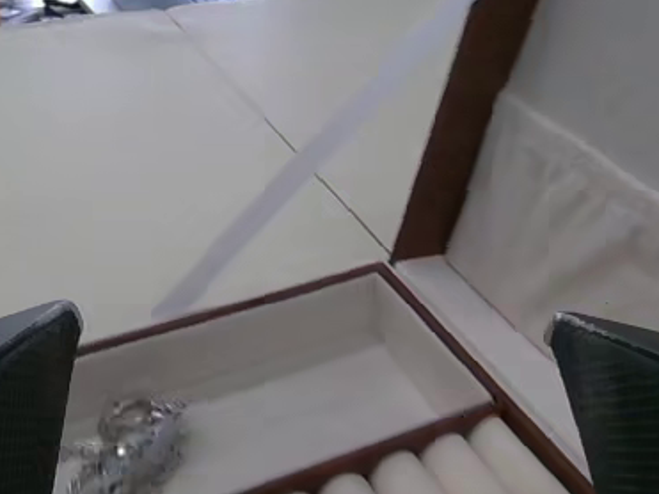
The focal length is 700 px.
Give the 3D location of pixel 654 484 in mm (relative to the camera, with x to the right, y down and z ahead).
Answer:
(36, 26, 79)

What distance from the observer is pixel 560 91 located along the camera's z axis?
7.62 inches

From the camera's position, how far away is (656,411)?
0.080 m

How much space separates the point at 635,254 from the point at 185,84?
1.173 feet

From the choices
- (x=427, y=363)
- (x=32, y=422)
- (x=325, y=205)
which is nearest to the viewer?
(x=32, y=422)

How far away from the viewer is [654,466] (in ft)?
0.260

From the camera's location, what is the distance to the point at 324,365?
9.45 inches

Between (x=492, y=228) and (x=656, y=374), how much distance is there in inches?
5.60

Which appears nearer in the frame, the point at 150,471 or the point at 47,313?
the point at 47,313

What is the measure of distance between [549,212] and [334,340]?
8.2cm

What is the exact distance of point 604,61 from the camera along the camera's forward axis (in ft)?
0.595

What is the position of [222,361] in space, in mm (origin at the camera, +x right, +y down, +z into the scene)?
(-34, 36, 217)

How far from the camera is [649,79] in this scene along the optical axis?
0.172 metres

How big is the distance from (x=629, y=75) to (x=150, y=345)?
145 mm

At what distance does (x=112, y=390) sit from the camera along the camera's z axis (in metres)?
0.202

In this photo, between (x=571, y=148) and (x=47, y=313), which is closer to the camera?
(x=47, y=313)

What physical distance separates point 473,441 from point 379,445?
1.02 inches

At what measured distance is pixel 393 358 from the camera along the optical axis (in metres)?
0.239

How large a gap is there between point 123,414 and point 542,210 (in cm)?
13.7

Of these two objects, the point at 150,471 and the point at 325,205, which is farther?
the point at 325,205

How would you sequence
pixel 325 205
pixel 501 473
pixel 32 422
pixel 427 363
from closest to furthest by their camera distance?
pixel 32 422, pixel 501 473, pixel 427 363, pixel 325 205

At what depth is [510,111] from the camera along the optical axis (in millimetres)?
209

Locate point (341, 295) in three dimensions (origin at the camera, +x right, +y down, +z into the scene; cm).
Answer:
(0.4, 1.6, 22.9)
